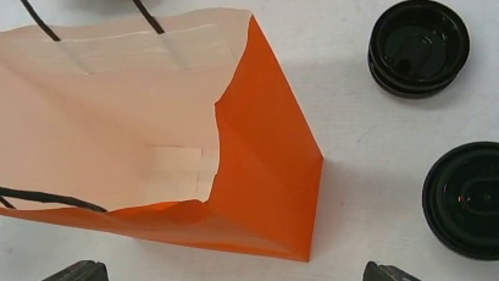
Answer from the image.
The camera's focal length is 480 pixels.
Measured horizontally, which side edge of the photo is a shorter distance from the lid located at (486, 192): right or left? Right.
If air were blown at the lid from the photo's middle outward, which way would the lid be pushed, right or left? Right.
